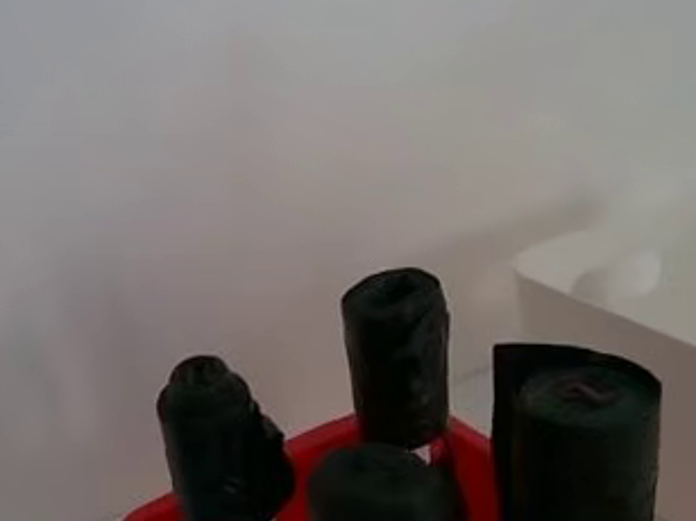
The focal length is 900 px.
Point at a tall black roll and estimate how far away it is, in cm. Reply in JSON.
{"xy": [576, 413], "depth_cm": 28.2}
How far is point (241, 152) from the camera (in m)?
0.49
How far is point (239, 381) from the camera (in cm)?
34.1
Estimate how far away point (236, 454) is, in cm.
33.6
